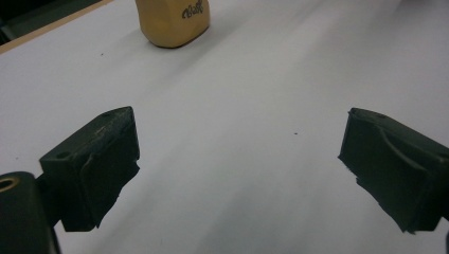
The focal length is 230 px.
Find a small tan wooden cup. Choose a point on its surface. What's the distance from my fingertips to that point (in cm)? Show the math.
Where the fingertips would meet: pixel (244, 131), depth ≈ 11.2 cm
Small tan wooden cup: pixel (172, 21), depth ≈ 23.9 cm
Ahead = object depth − fingertip depth = 23.9 − 11.2 = 12.7 cm
Right of the fingertips ≈ -6.4 cm
Down from the fingertips ≈ -11.2 cm
Distance = √(ahead² + right² + down²) = √(12.7² + (-6.4)² + (-11.2)²) = 18.1 cm
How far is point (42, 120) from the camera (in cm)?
20.8
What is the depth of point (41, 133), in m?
0.20
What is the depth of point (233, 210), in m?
0.13
